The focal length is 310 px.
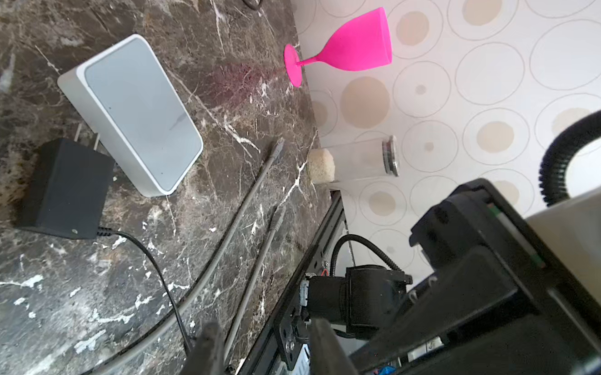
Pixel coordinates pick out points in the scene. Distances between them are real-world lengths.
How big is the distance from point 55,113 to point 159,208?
0.330ft

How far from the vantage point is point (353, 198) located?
0.758 metres

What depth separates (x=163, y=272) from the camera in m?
0.245

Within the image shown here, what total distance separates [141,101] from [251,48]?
247mm

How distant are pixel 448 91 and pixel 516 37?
0.414ft

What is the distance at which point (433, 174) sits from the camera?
0.688m

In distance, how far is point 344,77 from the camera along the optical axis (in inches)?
26.31

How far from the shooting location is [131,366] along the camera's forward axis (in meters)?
0.213

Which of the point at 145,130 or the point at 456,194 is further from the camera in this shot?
the point at 145,130

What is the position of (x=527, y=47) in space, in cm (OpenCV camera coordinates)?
(38.8, -23.0, 56.6)

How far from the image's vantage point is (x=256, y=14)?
1.437 feet

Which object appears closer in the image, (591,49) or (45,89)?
(45,89)

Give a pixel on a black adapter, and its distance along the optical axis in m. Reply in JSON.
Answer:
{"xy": [63, 189], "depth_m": 0.155}

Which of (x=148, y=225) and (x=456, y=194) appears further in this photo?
(x=148, y=225)

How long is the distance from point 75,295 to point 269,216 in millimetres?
264

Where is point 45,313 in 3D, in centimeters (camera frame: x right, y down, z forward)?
(-14.7, 6.8, 16.4)

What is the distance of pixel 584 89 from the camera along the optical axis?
56.6cm

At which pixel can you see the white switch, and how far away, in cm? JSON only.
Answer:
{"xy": [135, 113], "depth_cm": 20.4}

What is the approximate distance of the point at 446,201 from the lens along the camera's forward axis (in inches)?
6.10
